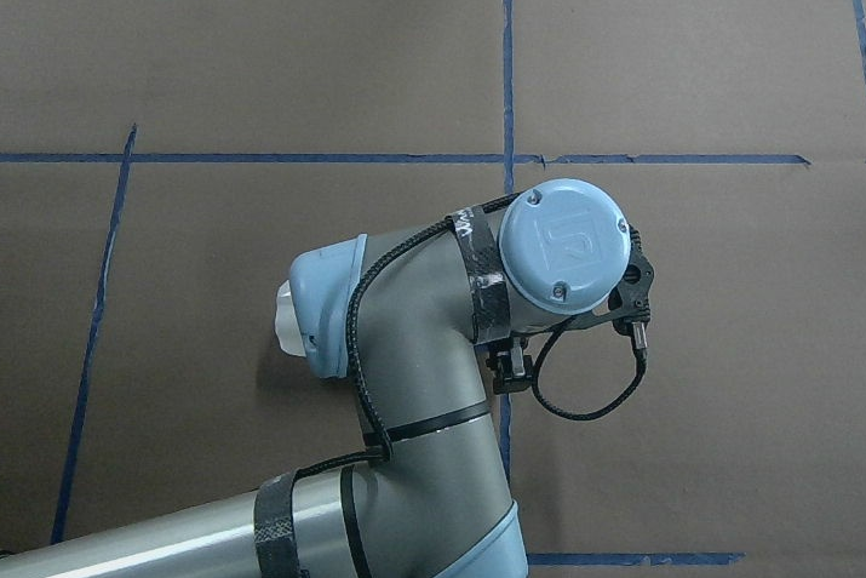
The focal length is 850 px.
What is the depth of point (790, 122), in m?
0.92
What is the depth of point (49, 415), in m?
0.80
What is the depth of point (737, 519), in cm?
76.8
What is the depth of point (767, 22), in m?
0.97
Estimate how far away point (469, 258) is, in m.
0.48
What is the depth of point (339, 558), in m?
0.46
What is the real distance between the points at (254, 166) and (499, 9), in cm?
32.6
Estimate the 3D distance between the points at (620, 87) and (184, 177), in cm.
47.6
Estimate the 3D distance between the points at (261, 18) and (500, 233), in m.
0.60
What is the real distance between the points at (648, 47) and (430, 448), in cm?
61.7
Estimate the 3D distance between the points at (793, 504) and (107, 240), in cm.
71.7
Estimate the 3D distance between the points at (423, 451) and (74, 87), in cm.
70.4
